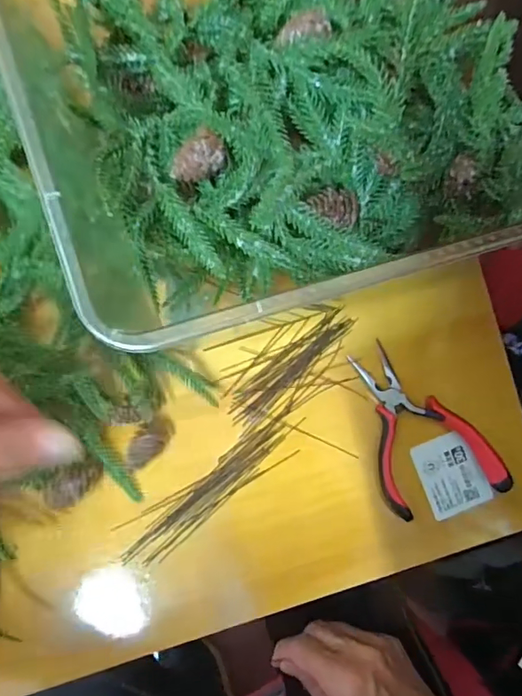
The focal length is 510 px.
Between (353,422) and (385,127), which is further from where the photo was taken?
(353,422)

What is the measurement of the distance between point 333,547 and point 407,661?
0.096m

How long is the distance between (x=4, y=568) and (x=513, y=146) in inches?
17.08

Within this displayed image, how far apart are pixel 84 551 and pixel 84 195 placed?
240mm

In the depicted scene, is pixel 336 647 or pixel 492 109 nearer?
pixel 492 109

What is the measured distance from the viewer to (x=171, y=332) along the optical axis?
0.748 ft

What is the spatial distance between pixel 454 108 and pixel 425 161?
0.100 ft

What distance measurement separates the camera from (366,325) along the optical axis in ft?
1.261

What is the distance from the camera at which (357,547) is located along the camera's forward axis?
14.18 inches

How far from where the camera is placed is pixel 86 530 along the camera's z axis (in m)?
0.359

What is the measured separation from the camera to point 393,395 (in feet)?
1.192

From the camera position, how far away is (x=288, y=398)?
1.228 ft

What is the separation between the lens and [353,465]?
36.5cm

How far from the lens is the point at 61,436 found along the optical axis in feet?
0.776

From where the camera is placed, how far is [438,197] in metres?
0.322

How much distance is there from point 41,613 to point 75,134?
1.046ft

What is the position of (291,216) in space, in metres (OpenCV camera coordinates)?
(0.020, -0.073, 0.304)

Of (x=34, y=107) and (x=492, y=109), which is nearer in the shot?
(x=492, y=109)

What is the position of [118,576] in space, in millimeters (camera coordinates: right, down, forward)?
(-100, 165, 354)

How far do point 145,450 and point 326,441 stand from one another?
0.128 metres

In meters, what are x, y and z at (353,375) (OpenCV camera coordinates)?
(0.071, 0.022, 0.376)
